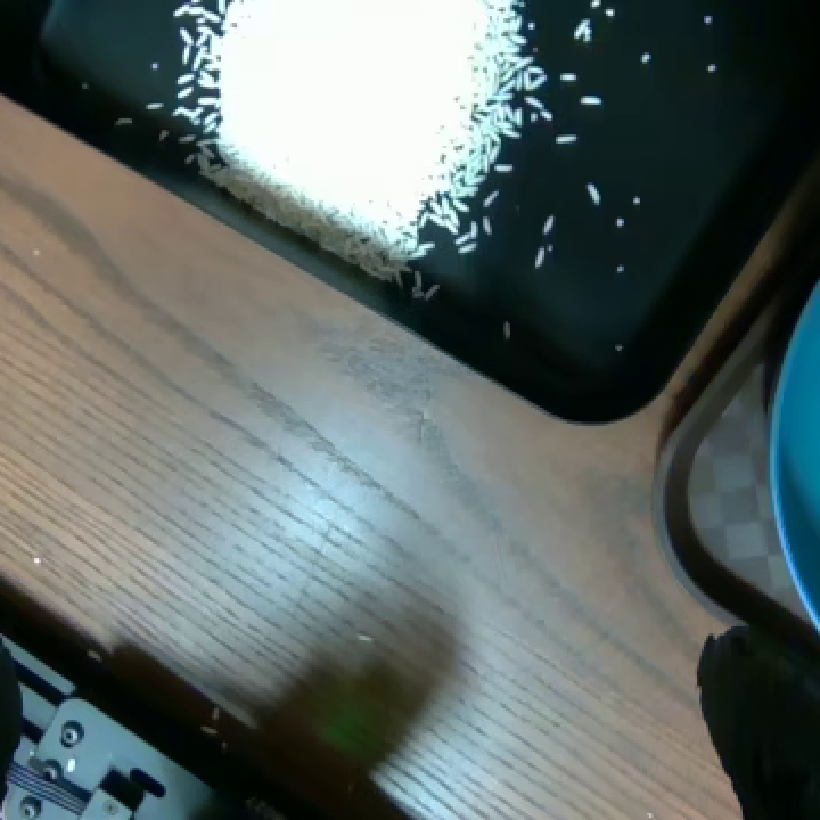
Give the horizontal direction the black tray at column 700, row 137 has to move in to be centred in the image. left
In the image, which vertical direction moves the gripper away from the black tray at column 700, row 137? down
